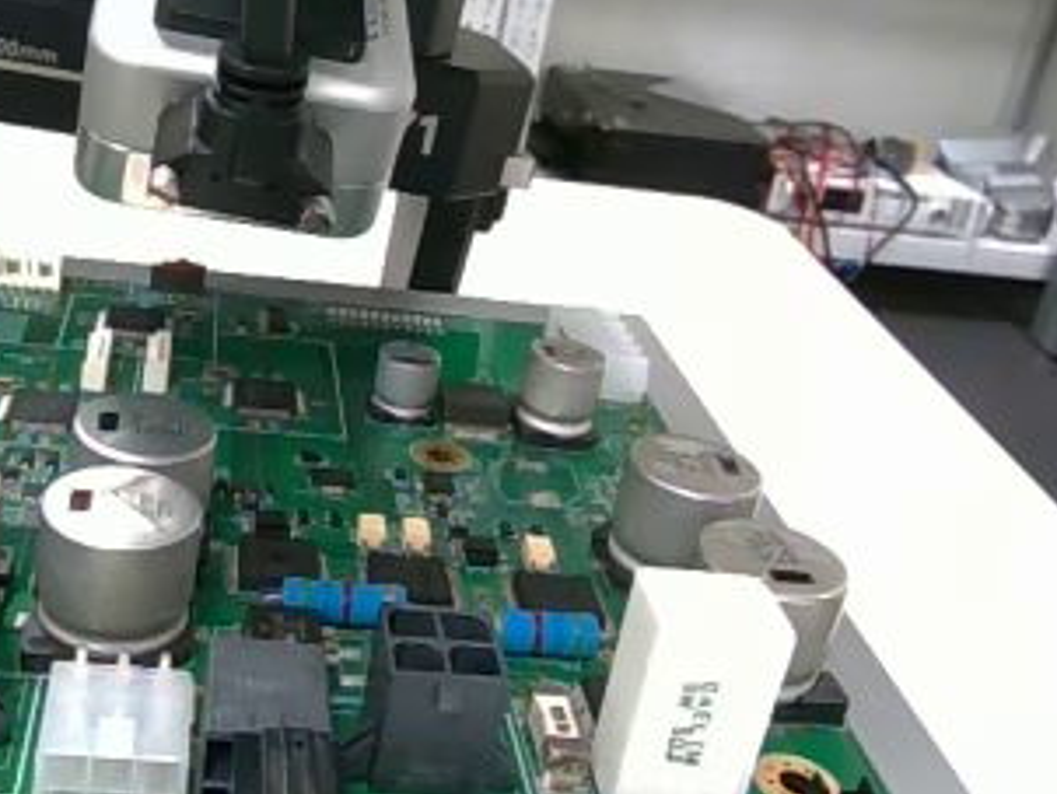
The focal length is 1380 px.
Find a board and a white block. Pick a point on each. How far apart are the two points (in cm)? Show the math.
Board: at (330, 365), depth ~ 23.2 cm
White block: at (691, 694), depth ~ 12.4 cm
Offset in the image plane ~ 4.4 cm
Depth offset = 23.2 - 12.4 = 10.8 cm
Distance = sqrt(offset in the image plane**2 + depth offset**2) = sqrt(4.4**2 + 10.8**2) = 11.7 cm
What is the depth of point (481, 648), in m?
0.132
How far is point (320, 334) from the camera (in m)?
0.245
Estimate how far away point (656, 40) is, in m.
2.708
